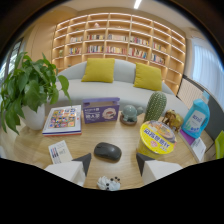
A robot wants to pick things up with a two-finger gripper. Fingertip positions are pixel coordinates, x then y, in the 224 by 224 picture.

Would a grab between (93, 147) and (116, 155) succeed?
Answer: No

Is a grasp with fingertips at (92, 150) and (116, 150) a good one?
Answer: No

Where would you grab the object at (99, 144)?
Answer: [[103, 162], [112, 143]]

